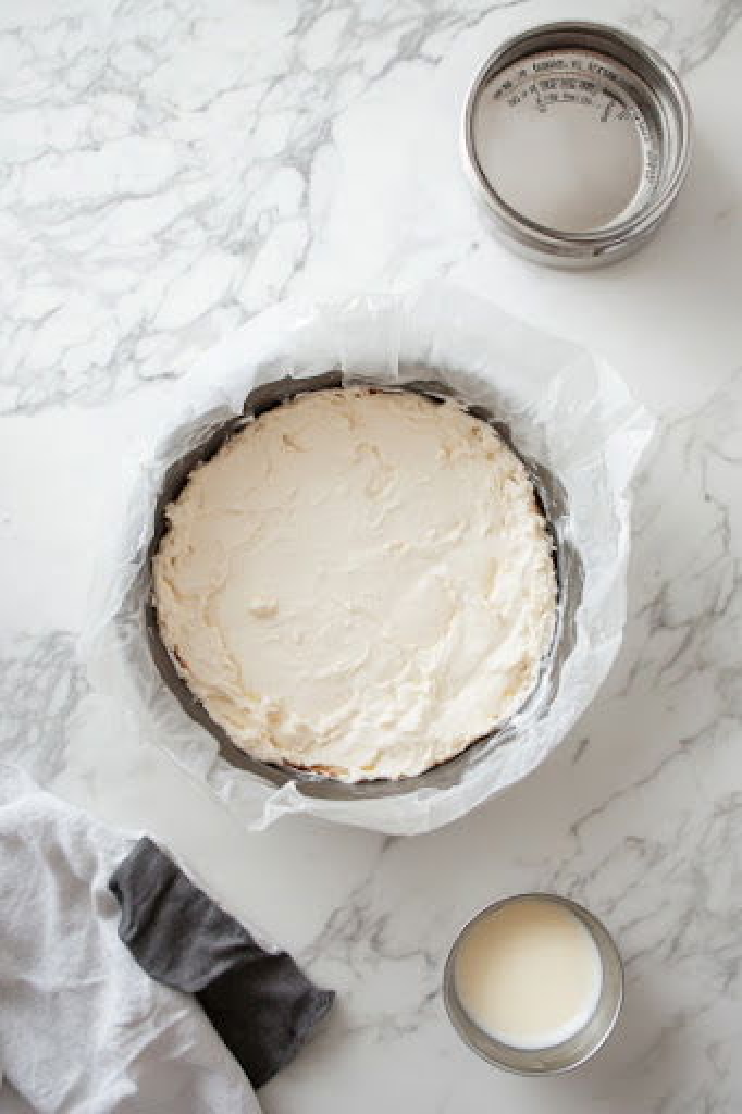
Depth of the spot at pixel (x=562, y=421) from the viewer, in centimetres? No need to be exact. 110 cm
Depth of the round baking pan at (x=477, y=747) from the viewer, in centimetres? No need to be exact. 109 cm
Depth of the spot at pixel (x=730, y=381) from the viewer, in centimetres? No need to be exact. 113 cm
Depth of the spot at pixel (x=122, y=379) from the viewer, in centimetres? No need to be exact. 113 cm
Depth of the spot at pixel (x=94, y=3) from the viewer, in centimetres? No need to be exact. 116 cm
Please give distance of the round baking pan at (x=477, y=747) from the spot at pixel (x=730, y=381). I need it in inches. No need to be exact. 10 in
